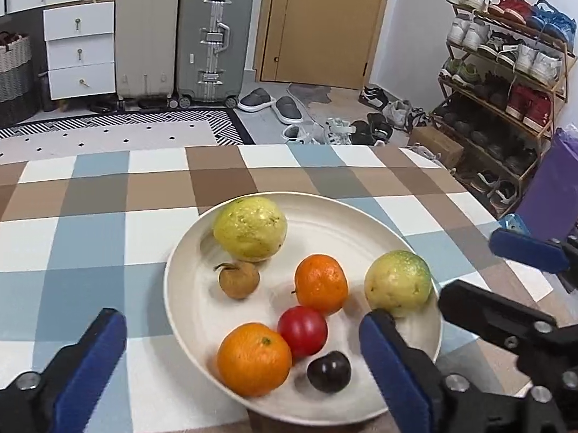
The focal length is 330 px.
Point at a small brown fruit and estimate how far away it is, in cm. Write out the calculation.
Position in the image: (239, 279)
Edge pixels: (218, 282), (259, 280)
Size in the image = sqrt((259 - 218)^2 + (282 - 280)^2) = 41 px
Real size: about 3.1 cm
Depth = focal length * real size / size in the image = 330 * 3.1 / 41 = 25.0 cm
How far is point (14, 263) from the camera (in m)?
0.248
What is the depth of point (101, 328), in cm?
9.1
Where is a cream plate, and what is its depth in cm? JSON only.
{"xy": [360, 229], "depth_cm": 31.3}
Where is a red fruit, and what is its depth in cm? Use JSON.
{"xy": [303, 330], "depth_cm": 20.4}
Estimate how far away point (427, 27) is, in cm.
179.2
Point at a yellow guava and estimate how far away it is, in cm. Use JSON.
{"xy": [249, 228], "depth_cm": 25.1}
